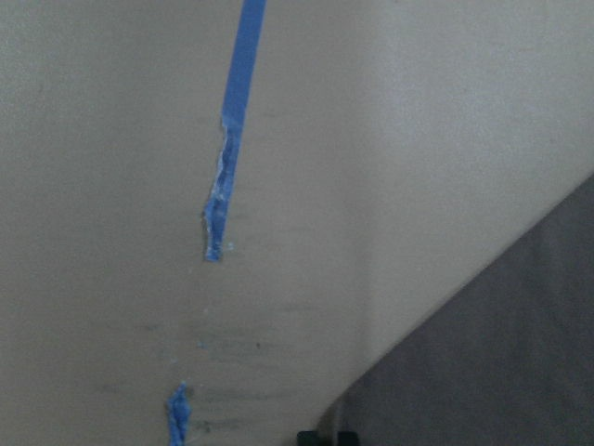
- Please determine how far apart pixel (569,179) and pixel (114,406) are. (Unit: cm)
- 20.1 centimeters
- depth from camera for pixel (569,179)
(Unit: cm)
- 18.2 centimeters
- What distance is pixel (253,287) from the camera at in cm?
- 16.6 centimeters
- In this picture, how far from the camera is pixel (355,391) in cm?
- 16.0 centimeters
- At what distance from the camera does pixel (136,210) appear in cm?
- 17.0 centimeters
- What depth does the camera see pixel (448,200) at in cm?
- 17.7 centimeters
